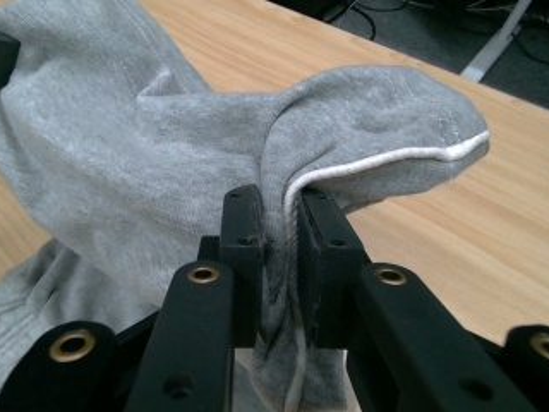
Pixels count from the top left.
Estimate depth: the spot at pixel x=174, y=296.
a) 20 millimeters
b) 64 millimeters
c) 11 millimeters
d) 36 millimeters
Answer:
b)
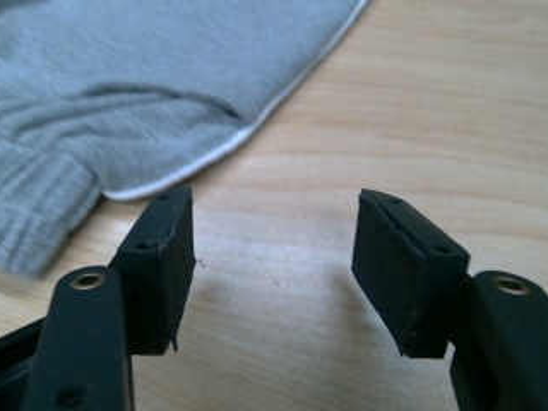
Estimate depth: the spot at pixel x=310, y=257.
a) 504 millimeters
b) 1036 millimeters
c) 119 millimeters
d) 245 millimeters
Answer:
c)
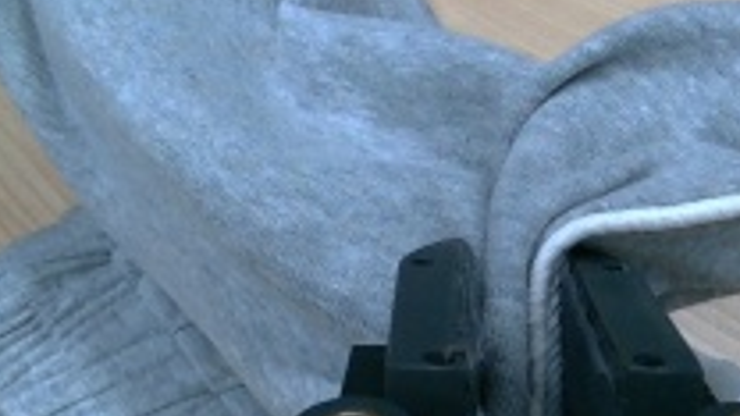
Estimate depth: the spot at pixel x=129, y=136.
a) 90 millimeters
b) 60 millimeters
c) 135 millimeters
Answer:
c)
